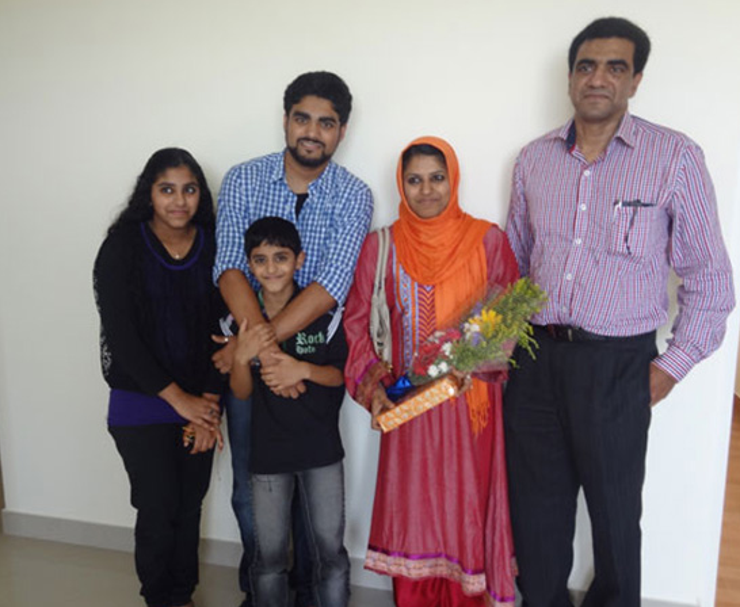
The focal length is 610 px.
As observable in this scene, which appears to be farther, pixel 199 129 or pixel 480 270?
pixel 199 129

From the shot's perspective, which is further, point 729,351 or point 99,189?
point 99,189

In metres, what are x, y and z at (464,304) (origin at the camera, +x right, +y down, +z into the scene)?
(0.29, 0.00, 1.89)

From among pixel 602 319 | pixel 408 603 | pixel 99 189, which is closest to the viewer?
pixel 602 319

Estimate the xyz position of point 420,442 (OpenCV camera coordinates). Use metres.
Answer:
(0.16, 0.45, 1.95)

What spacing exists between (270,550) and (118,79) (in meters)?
1.90

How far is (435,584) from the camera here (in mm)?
2153

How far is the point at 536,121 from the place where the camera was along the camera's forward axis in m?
2.11

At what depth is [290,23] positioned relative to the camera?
88.4 inches

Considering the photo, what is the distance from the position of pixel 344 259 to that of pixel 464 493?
843 mm

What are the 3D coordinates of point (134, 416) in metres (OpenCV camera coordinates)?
(-0.75, 0.36, 1.96)

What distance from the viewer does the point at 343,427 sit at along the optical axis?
2410 millimetres

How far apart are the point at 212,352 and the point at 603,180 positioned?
4.45 feet

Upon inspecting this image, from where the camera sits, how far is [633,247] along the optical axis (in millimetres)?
1728

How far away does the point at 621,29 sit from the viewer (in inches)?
67.6

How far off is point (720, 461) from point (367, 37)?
1.97m

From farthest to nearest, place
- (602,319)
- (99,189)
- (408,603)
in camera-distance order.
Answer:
(99,189) > (408,603) > (602,319)

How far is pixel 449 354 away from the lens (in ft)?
5.59

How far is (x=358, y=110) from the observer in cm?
224

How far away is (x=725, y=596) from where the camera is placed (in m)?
2.40

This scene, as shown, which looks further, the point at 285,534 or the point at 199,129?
the point at 199,129

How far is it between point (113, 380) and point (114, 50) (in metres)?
1.35

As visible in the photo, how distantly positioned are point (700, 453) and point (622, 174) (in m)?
1.08
